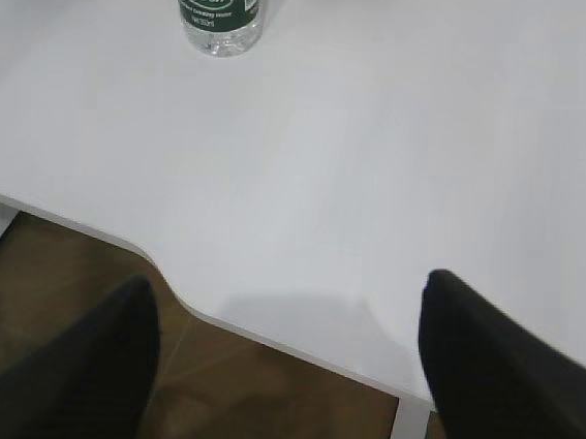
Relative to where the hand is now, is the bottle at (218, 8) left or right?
left
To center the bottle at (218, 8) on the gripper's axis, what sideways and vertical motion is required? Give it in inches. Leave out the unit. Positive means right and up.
-1.7, 2.1
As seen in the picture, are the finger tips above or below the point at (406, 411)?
above
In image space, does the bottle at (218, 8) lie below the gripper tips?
no
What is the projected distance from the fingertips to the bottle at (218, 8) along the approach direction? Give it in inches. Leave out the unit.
9.7
